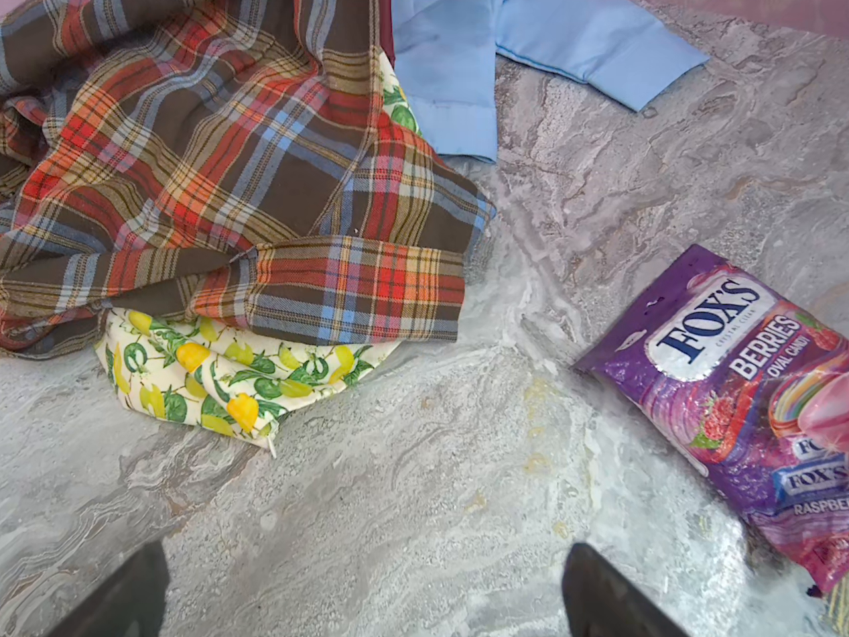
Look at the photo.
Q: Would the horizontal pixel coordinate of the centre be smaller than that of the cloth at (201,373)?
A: no
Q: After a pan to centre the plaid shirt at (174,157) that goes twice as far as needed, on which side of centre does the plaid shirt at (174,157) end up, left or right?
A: right
